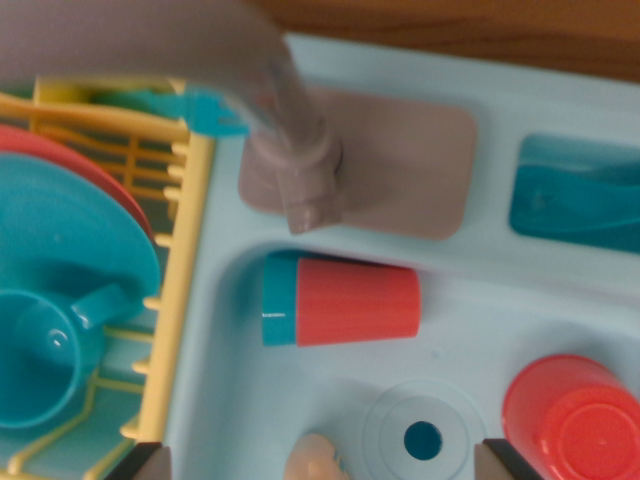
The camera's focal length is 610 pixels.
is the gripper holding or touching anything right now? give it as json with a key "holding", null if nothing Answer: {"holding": null}
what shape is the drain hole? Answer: round
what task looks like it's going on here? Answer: tidying or washing toy dishes
The drain at pixel (422, 438) is how far from the camera in inches? Answer: Approx. 11.6 inches
Need depth of the grey faucet at pixel (295, 150) from the camera. Report lengths in inches. Answer: Approx. 7.0 inches
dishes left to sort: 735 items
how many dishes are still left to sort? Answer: 735 items
